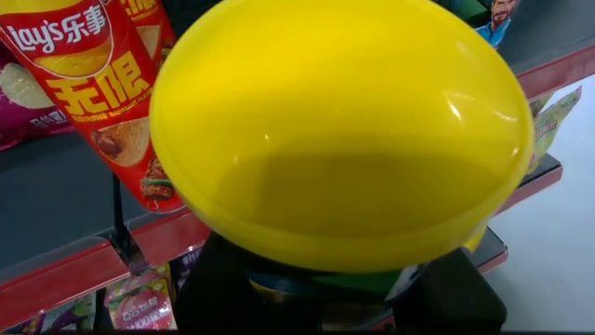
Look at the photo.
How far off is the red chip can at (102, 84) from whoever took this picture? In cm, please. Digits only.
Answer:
16.6
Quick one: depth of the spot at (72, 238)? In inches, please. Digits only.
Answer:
10.2
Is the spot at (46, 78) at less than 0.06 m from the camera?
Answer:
no
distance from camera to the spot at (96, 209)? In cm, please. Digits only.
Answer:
27.7
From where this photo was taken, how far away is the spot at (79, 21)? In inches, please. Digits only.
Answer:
5.7
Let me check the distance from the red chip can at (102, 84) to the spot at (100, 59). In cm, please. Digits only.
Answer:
1.4
